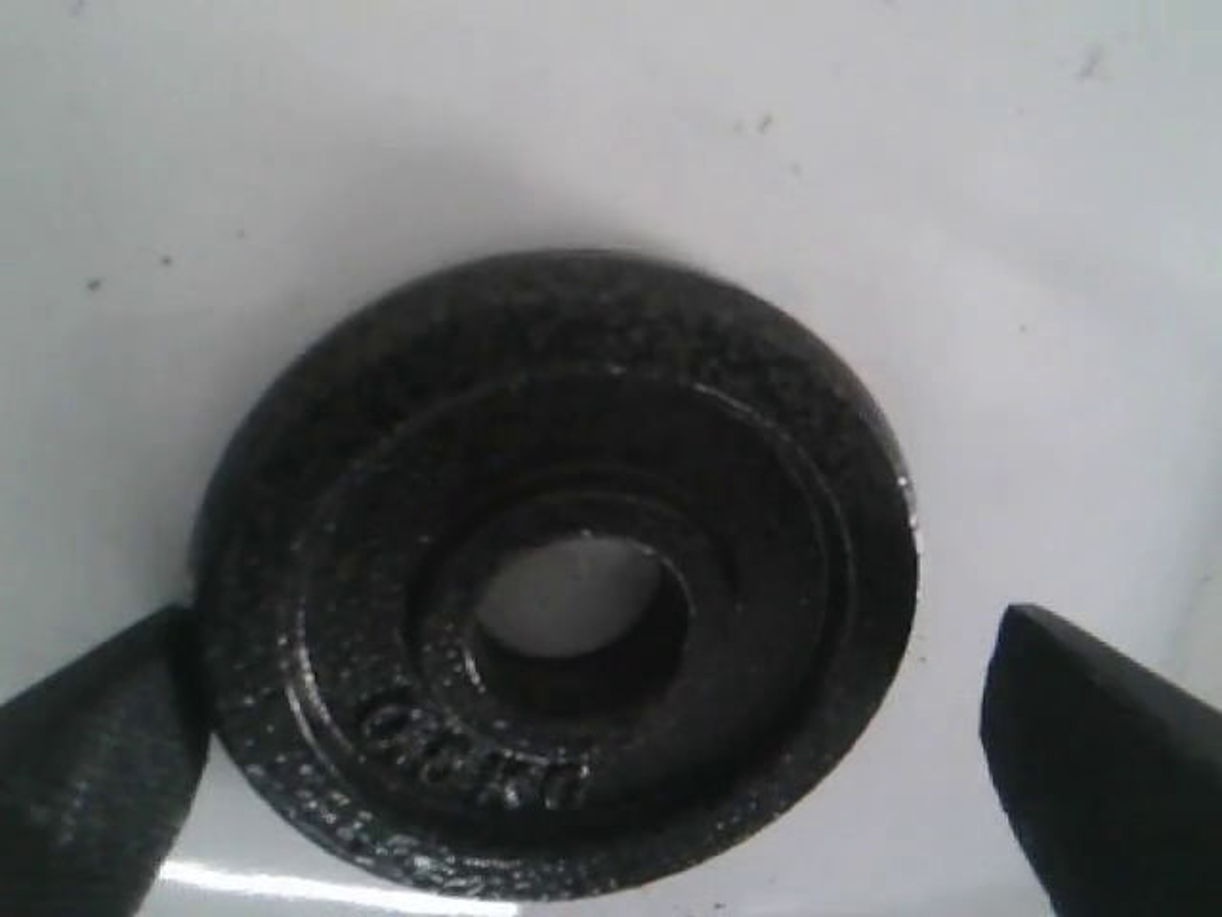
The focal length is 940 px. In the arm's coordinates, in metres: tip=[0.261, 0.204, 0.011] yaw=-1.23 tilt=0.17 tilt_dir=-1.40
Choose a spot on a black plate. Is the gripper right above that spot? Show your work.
Black plate: at (631, 423)
Going straight down, the gripper lands at: (587, 605)
Error right in the image ≈ 0.004 m
Error up in the image ≈ 0.032 m
Image right, in the arm's axes = (cos(yaw), sin(yaw)) = (cos(-1.23), sin(-1.23)) = (0.334, -0.942)
Image up, in the arm's axes = (-sin(yaw), cos(yaw)) = (0.942, 0.334)
Move = error right × image right + error up × image up = 0.004 × (0.334, -0.942) + 0.032 × (0.942, 0.334) = (0.031, 0.007) m
Target = tip + move = (0.261, 0.204) + (0.031, 0.007) = (0.292, 0.211) m
Length of the move = √(0.031² + 0.007²) = 0.032 m
Lined up (within 0.02 m)? 0.032 ≥ 0.02, so no
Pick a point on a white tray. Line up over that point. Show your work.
White tray: at (571, 117)
Going straight down, the gripper lands at: (587, 605)
Error right in the image ≈ -0.002 m
Error up in the image ≈ 0.066 m
Image right, in the arm's axes = (cos(yaw), sin(yaw)) = (cos(-1.23), sin(-1.23)) = (0.334, -0.942)
Image up, in the arm's axes = (-sin(yaw), cos(yaw)) = (0.942, 0.334)
Move = error right × image right + error up × image up = -0.002 × (0.334, -0.942) + 0.066 × (0.942, 0.334) = (0.062, 0.024) m
Target = tip + move = (0.261, 0.204) + (0.062, 0.024) = (0.323, 0.228) m
Length of the move = √(0.062² + 0.024²) = 0.066 m
Already lined up (within 0.02 m)? 0.066 ≥ 0.02, so no
